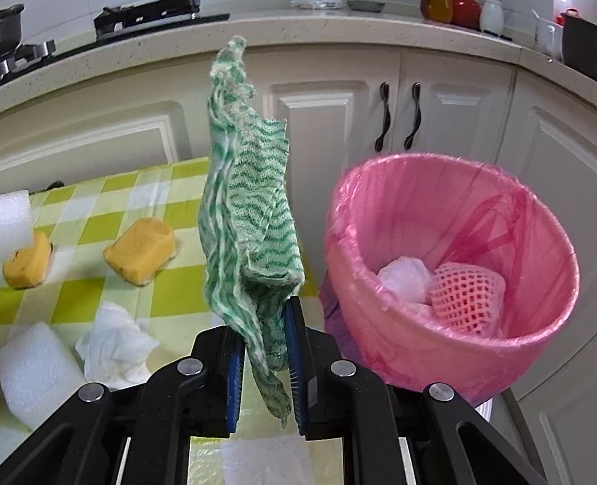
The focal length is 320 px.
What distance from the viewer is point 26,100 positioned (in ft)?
0.99

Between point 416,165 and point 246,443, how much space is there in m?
0.31

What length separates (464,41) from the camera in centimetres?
40.8

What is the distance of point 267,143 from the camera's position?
10.9 cm

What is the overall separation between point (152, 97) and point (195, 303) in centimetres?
32.0

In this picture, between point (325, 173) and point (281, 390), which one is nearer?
point (281, 390)

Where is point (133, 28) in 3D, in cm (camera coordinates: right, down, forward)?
(-30.6, -41.0, 44.7)

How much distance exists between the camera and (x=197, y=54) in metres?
0.37

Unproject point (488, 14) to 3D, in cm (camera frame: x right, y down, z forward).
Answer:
(54.2, -60.0, 58.5)

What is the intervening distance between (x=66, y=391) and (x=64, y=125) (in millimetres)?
419

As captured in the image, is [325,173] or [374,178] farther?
[325,173]

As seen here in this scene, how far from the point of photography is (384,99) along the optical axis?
48.4 centimetres

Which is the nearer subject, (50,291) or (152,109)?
(50,291)

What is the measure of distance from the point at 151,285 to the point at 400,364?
0.23 metres

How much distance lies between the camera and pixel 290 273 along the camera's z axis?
116 millimetres

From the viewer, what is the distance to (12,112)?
318 mm

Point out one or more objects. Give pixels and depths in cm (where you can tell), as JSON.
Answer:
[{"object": "pink-lined bin", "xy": [453, 270], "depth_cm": 32.6}, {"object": "white wad", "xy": [406, 278], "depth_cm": 37.9}, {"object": "green-and-white wavy cloth", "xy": [248, 224], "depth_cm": 10.5}, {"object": "crumpled white tissue", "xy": [117, 348], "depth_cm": 17.6}, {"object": "pink net", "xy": [468, 296]}]

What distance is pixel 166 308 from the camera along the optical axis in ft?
0.85
